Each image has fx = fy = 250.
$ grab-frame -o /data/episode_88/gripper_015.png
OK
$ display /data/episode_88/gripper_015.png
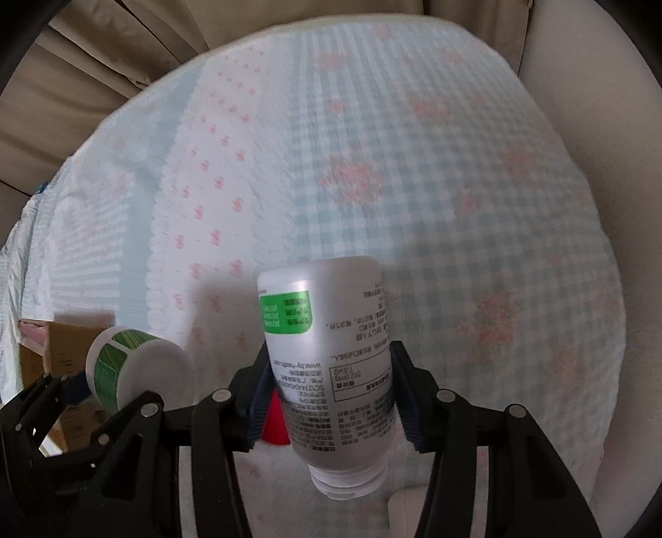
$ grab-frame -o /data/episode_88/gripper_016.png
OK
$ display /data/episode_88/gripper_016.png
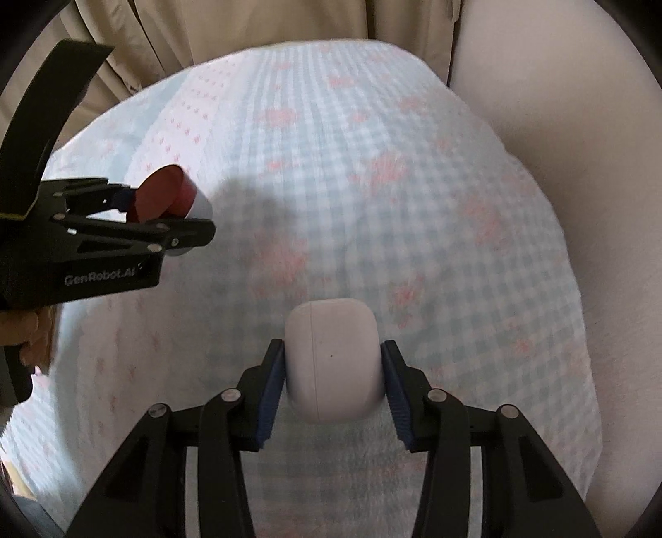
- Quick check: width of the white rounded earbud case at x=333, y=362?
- Roughly 41 mm
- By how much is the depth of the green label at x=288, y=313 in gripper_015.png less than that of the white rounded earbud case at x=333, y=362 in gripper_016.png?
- 20 mm
